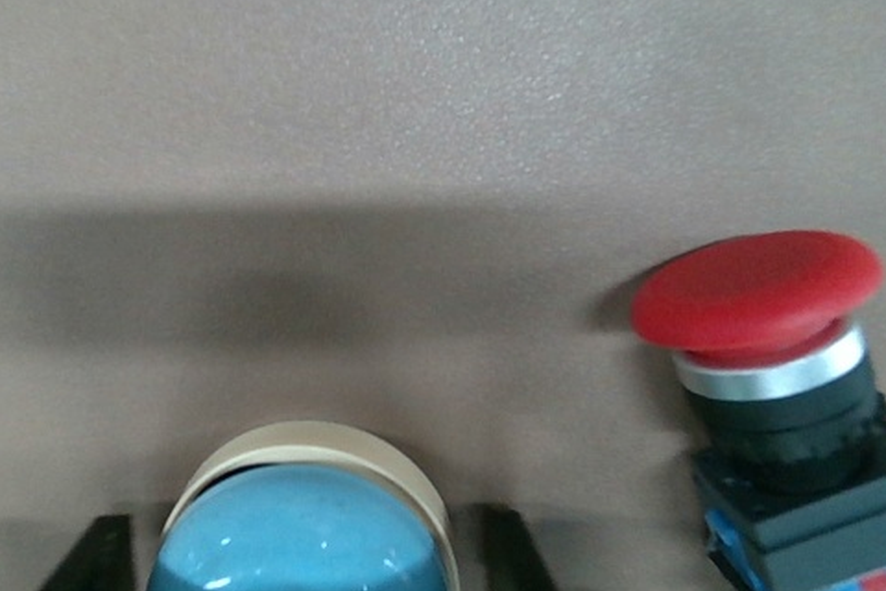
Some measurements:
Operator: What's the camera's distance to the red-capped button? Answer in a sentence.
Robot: I'd estimate 11.2 centimeters.
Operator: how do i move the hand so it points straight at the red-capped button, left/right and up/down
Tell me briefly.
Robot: Just 7.2 centimeters right and 6.2 centimeters up.
